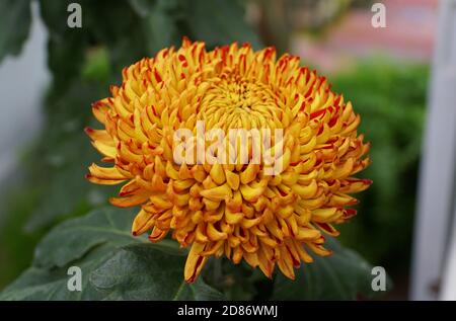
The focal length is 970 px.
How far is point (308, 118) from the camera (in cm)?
42.2
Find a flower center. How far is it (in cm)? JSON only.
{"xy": [239, 105], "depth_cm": 44.2}
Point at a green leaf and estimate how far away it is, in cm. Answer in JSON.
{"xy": [150, 282], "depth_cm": 45.8}
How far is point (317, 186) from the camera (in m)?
0.411
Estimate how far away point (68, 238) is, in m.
0.528
